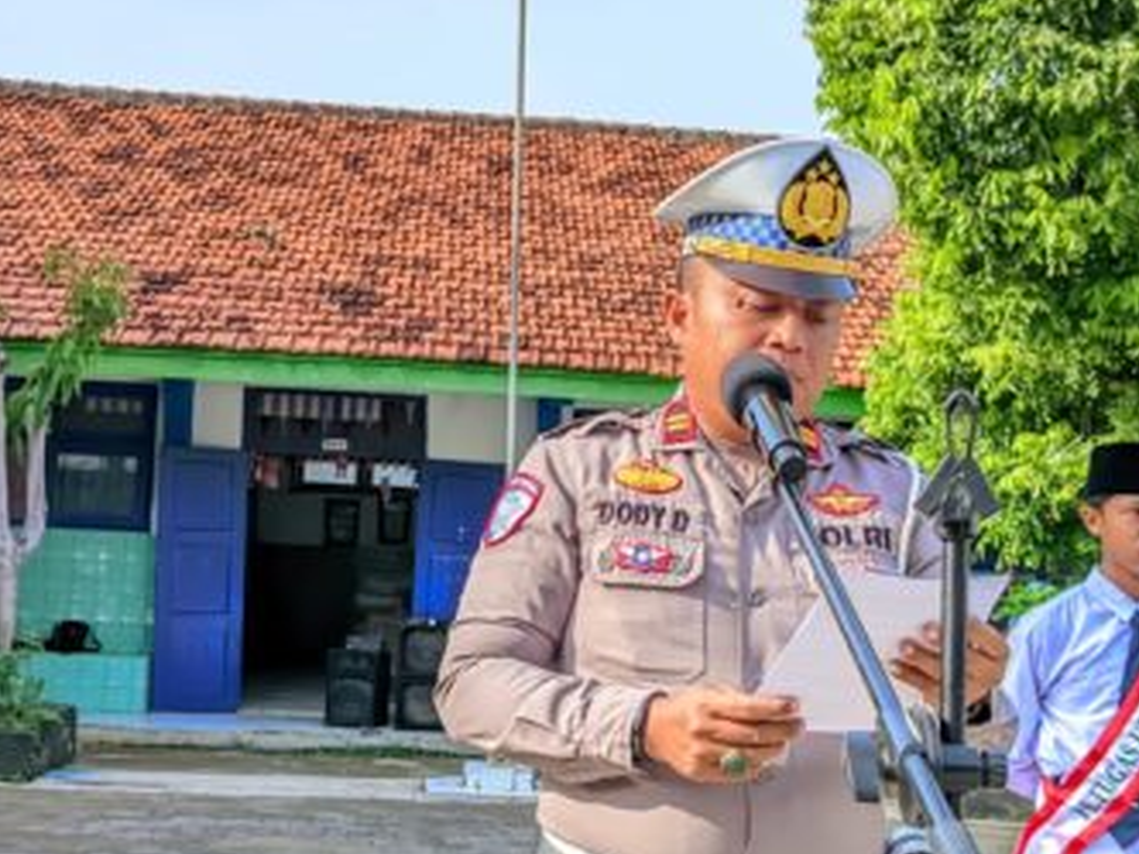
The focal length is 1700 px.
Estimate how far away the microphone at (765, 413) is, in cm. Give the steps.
Edges: (750, 353), (789, 491)
Physical size across the line of sight ~ 16.3 cm
Apparent size = sqrt((789 - 750)**2 + (491 - 353)**2) = 143 px
Distance = focal length * physical size / apparent size = 1700 * 16.3 / 143 = 193.8 cm
